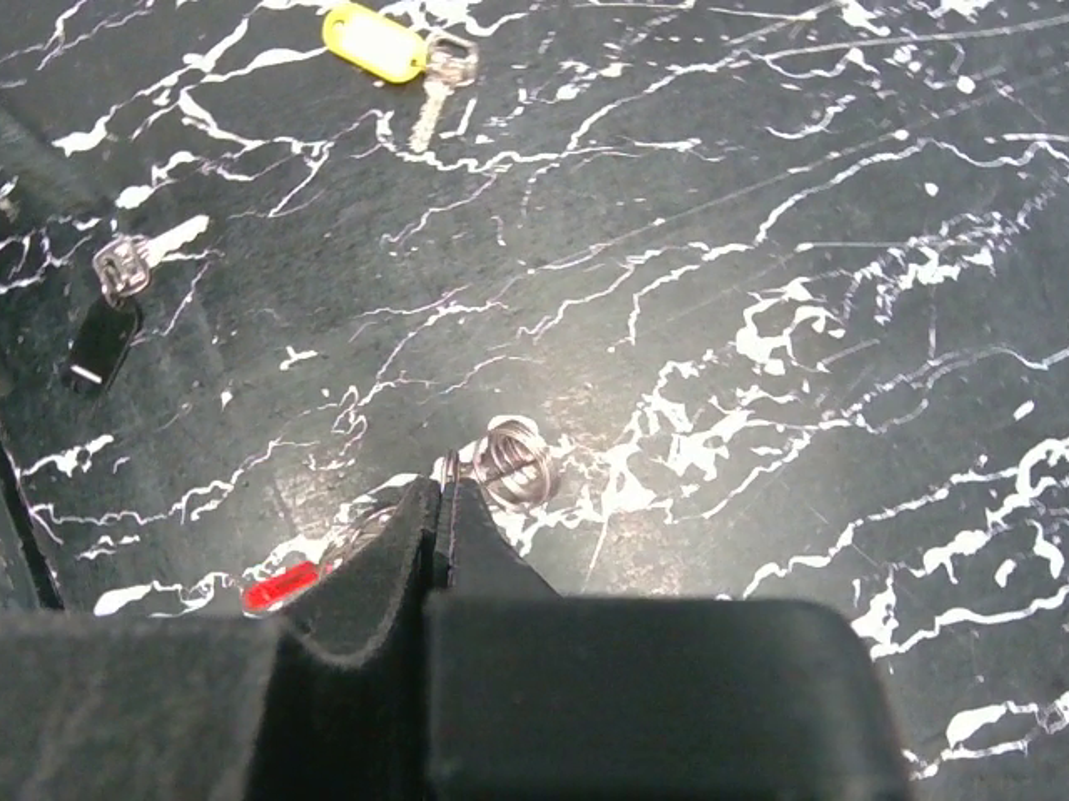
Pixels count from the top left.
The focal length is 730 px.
- Which way, right or left, would the dark-tag key at pixel column 107, row 329 travel in the picture if someone kicked it straight at the yellow tag at pixel column 383, row 59?
- Right.
- Does a tool sliding straight from the dark-tag key at pixel column 107, row 329 to the yellow tag at pixel column 383, row 59 move toward the image's right edge?
- Yes.
- In a coordinate system for this image where y increases upward, would the yellow tag at pixel column 383, row 59 get a higher y value than the dark-tag key at pixel column 107, row 329?
- Yes.
